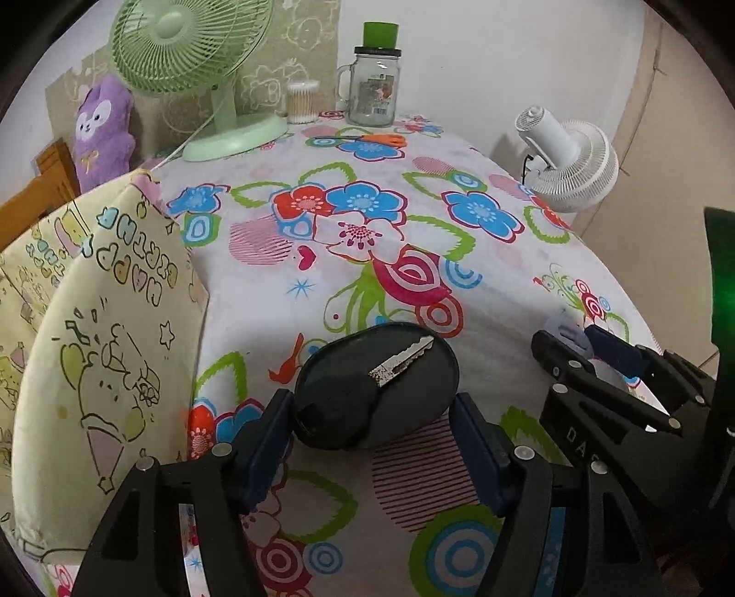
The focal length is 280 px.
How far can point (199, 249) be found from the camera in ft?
0.609

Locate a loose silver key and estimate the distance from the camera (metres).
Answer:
[400, 363], 0.123 metres

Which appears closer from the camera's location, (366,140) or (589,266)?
(589,266)

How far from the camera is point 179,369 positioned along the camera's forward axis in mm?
112

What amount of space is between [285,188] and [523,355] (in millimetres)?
243

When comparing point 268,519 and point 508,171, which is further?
point 508,171

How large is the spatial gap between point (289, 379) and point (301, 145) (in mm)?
315

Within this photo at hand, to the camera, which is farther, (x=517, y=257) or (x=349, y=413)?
(x=517, y=257)

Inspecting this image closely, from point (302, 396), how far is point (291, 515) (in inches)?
2.20

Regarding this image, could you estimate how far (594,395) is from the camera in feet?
0.296

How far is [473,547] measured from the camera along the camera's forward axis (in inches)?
3.66

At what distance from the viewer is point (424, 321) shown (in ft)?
0.534

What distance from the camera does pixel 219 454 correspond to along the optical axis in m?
0.068

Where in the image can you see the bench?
[257, 322]

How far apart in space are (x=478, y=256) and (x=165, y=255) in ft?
0.667

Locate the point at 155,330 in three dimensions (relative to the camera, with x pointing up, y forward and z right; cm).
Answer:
(-0.4, 9.4, -9.0)

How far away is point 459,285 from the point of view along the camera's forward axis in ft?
0.593

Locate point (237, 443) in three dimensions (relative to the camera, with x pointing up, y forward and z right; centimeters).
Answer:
(-3.8, 7.5, -4.1)

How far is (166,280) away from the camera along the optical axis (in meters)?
0.106
